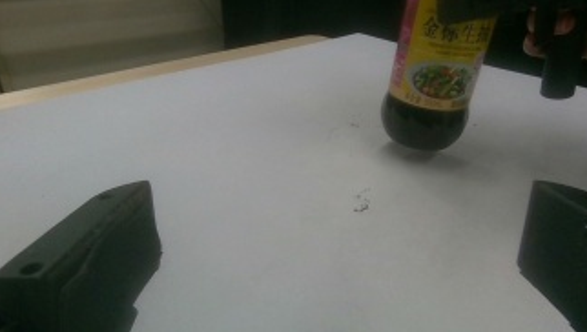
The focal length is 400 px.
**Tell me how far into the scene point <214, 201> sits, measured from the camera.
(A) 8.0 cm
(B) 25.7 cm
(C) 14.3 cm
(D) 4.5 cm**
B

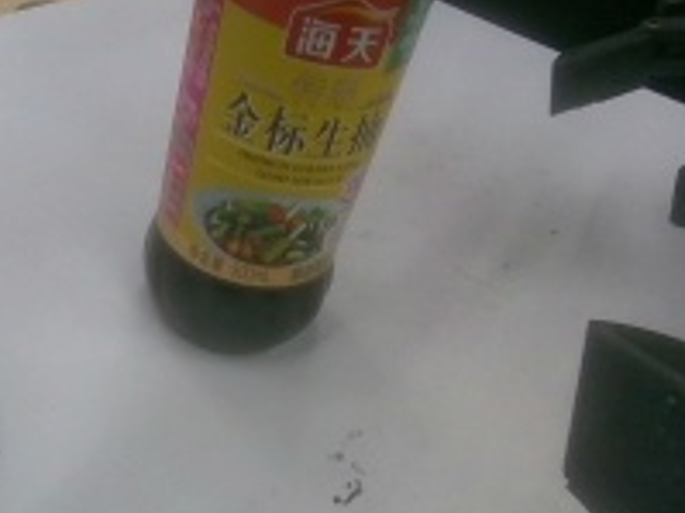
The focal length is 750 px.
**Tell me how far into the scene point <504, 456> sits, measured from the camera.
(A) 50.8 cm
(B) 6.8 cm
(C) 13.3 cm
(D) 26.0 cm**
D

